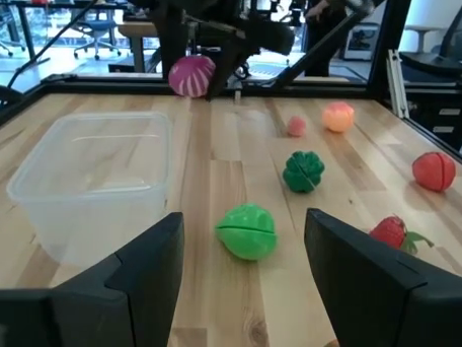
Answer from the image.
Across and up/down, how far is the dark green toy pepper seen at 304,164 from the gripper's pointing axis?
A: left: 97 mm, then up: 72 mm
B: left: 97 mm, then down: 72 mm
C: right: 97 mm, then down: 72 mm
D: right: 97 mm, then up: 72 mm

C

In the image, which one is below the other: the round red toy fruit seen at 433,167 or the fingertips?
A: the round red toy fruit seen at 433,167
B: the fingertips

B

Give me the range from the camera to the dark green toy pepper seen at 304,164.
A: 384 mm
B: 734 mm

A

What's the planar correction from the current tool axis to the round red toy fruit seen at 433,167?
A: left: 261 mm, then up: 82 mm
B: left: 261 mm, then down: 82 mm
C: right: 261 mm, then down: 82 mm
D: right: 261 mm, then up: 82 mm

C

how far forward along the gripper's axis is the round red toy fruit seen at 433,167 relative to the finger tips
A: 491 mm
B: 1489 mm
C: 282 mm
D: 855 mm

C

